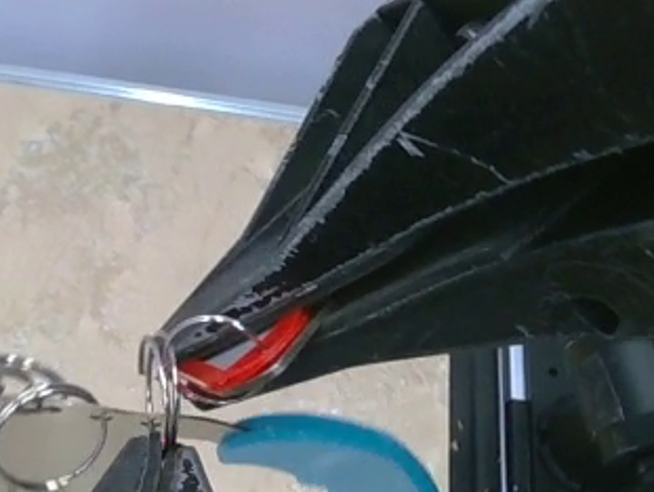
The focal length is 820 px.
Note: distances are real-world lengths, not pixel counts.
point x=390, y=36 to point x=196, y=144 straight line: 486 mm
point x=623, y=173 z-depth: 109 mm
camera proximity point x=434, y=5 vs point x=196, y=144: point x=434, y=5
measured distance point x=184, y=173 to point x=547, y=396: 301 mm
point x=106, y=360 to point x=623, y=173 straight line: 462 mm
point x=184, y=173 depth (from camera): 616 mm
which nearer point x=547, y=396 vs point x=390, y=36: point x=390, y=36
